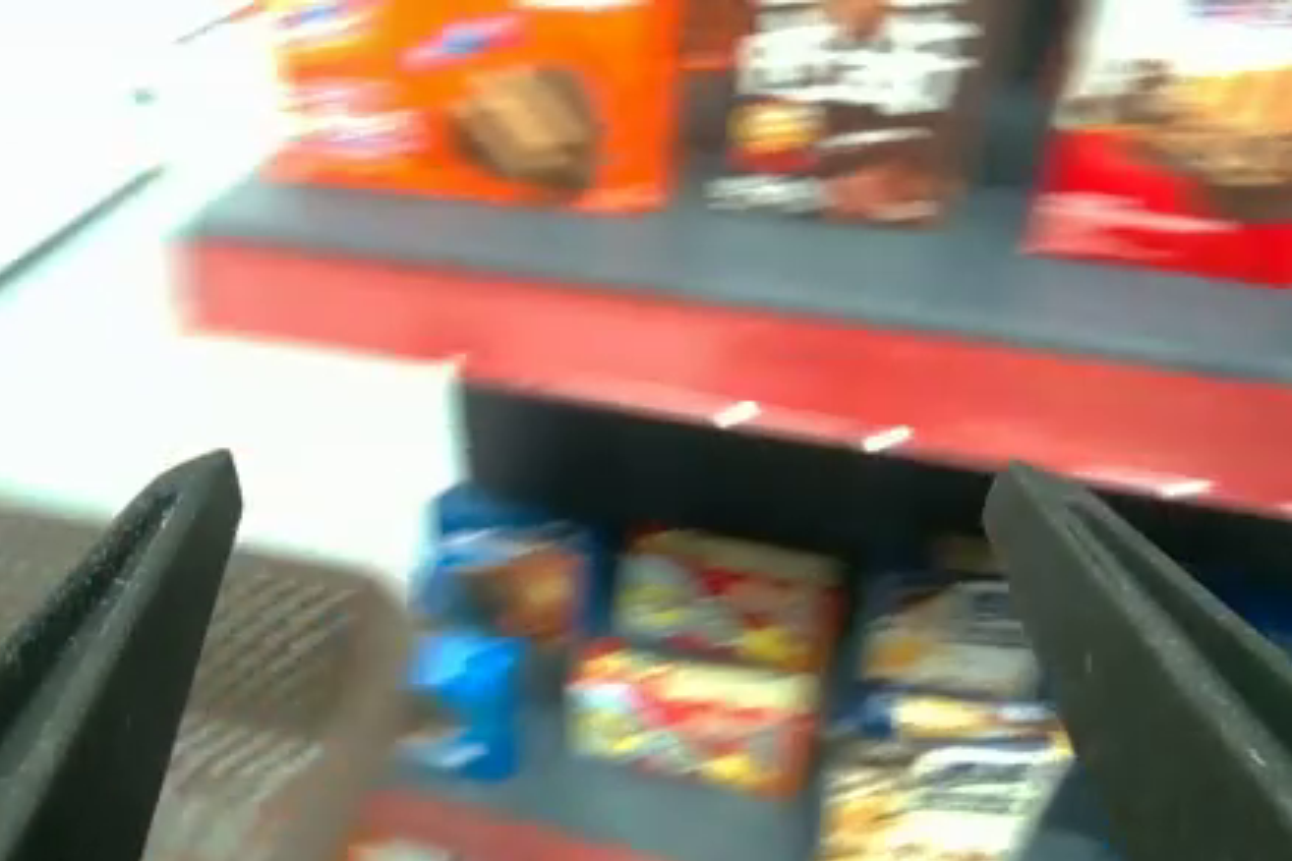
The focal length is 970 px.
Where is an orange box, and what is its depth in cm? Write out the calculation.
Pixel: (494, 101)
Edge pixels: (287, 106), (674, 106)
Apparent span = 674 - 287 = 387 px
True span ~ 15.5 cm
Depth = focal length * true span / apparent span = 970 * 15.5 / 387 = 38.9 cm
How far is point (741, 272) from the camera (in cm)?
35.9
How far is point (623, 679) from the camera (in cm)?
61.8
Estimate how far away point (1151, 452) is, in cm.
32.5
